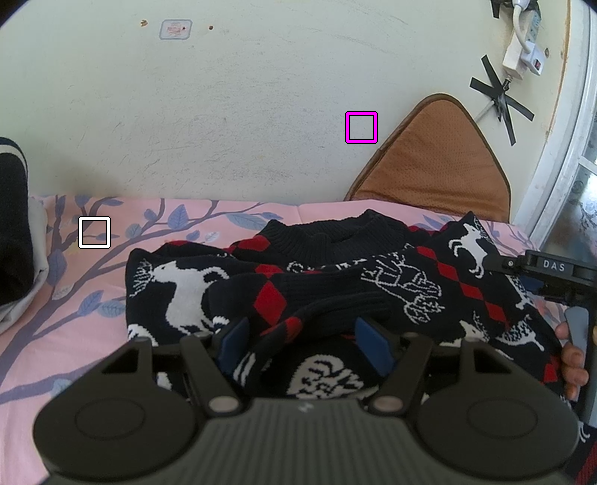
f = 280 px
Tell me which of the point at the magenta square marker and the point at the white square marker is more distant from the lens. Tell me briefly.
Probably the point at the magenta square marker.
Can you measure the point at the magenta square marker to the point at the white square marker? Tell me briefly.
Somewhere around 14.0 inches.
